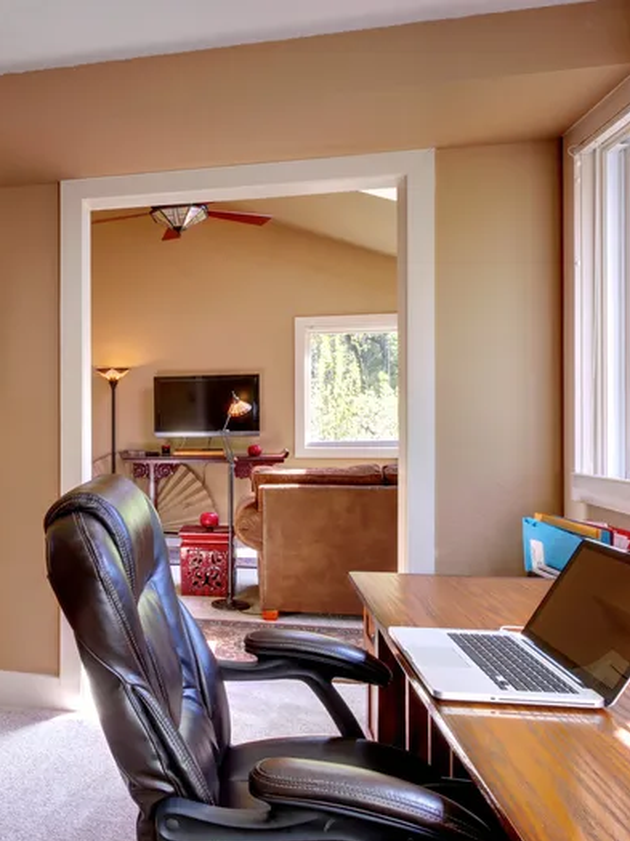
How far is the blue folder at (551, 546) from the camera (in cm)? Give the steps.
Edges: (522, 540), (581, 540)
Actual size ≈ 19.0 cm
Size in pixels = 581 - 522 = 59 px
Focal length ≈ 560 px
Distance from the camera = focal length * actual size / size in pixels = 560 * 19.0 / 59 = 180.3 cm
